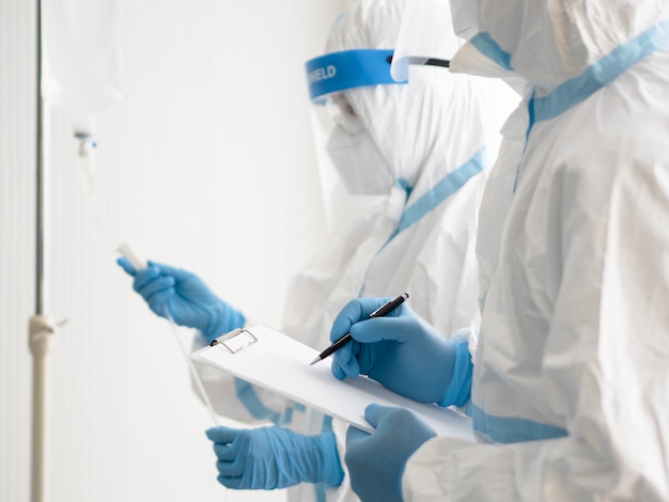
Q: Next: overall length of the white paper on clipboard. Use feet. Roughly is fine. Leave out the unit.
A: 1
